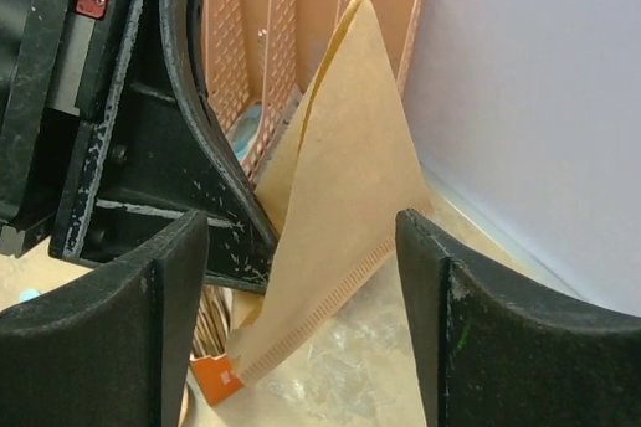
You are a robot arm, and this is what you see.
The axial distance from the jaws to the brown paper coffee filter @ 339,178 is 1.9cm.
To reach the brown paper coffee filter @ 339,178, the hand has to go right.
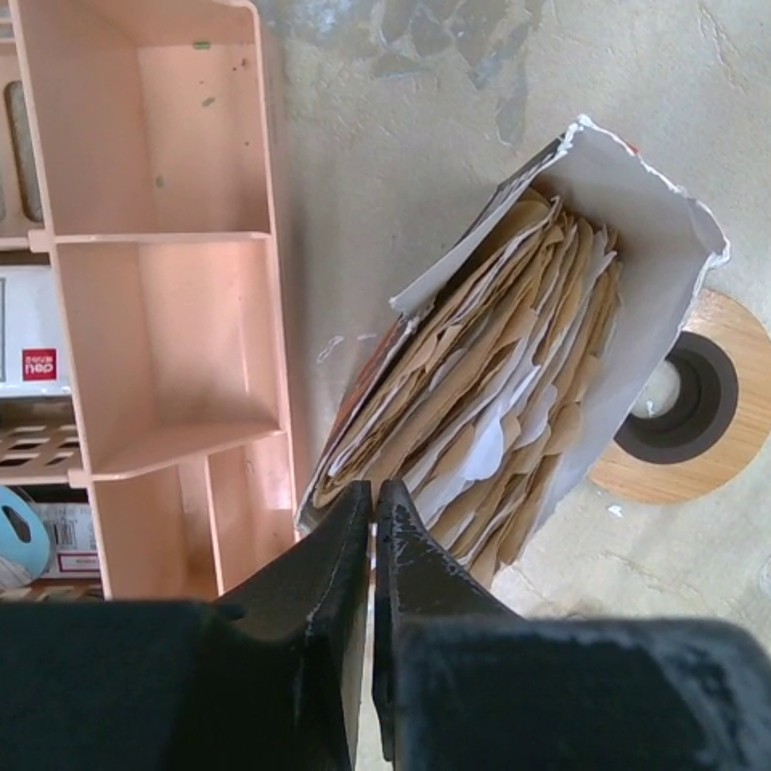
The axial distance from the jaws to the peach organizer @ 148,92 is 19.3cm.
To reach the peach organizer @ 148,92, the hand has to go left.
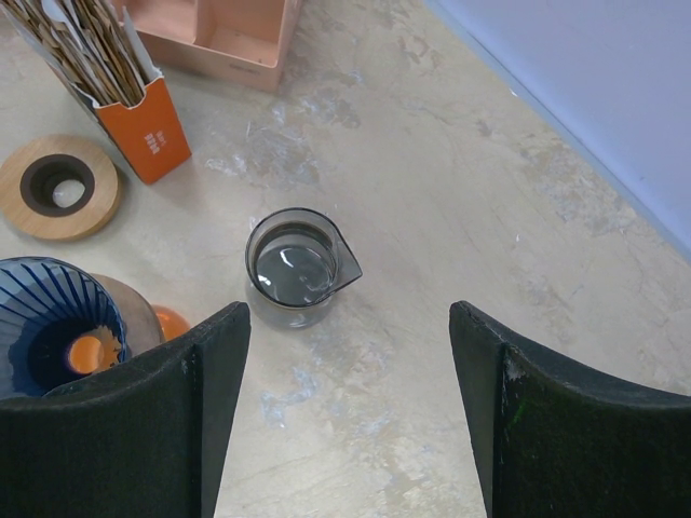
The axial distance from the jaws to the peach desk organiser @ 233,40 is 40.3cm.
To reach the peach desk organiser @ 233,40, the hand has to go left.
